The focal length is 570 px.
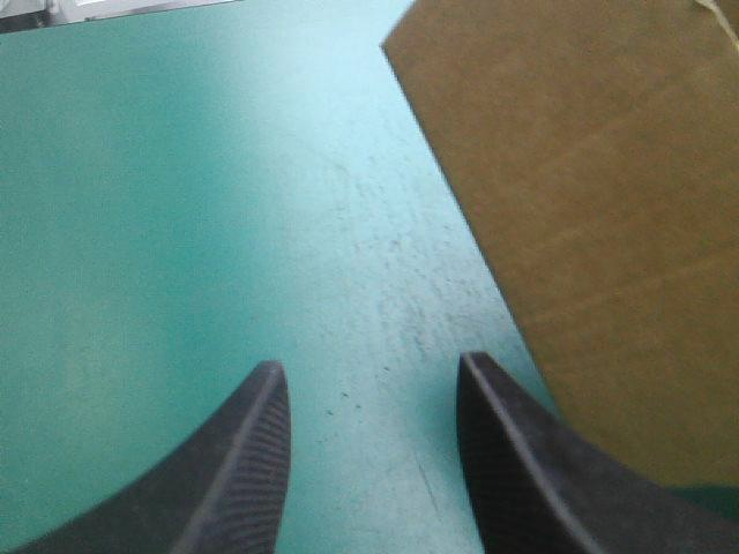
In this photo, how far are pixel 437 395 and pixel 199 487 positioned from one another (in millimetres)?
274

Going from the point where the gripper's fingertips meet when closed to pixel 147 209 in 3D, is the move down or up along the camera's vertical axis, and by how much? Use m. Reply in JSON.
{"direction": "up", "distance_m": 0.061}

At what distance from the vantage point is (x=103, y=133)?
0.48 m

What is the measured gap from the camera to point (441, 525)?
29.3 centimetres

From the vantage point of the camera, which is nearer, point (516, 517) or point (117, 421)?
point (516, 517)

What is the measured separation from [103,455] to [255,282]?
0.13 m

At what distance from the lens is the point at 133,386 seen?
34.5cm

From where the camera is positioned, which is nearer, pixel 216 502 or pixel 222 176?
pixel 216 502

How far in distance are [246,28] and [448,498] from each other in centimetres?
46.6

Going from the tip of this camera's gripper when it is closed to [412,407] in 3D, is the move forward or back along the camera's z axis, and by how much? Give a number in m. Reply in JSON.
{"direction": "forward", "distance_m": 0.210}

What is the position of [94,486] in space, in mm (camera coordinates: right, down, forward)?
(-146, 129, 311)

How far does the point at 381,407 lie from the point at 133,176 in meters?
0.27

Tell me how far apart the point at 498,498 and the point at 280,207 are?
353 mm

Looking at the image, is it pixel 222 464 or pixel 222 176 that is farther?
pixel 222 176

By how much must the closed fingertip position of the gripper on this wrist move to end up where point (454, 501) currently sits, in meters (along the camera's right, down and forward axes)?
(0.045, 0.100, 0.179)

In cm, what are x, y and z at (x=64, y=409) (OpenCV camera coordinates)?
(-17.6, 9.4, 33.8)

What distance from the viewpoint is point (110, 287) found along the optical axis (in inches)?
15.27

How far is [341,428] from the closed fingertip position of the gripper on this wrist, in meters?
0.22

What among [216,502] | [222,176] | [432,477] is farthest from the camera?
[222,176]

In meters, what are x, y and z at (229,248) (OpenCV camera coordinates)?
(-0.096, 0.000, 0.404)

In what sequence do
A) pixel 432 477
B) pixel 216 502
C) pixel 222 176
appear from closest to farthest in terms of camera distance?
1. pixel 216 502
2. pixel 432 477
3. pixel 222 176

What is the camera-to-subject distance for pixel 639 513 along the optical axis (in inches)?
2.52

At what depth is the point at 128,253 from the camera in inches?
15.93

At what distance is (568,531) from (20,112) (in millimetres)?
563

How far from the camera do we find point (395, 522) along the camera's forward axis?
0.966ft

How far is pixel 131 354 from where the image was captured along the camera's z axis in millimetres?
357

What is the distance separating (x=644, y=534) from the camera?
59 millimetres
